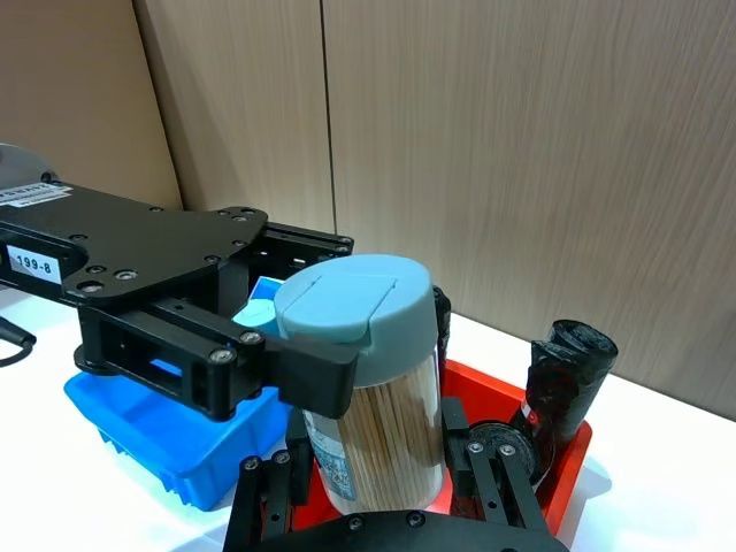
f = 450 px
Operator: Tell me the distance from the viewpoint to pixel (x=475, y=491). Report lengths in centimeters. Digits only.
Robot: 12.7
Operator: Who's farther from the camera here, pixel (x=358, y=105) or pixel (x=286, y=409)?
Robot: pixel (x=358, y=105)
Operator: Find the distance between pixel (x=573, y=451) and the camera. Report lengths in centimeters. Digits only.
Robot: 35.0
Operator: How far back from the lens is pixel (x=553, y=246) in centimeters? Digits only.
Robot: 50.0
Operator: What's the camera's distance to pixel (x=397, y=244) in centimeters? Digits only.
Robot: 64.1
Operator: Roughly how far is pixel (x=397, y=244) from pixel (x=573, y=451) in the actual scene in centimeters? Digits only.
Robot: 36.2
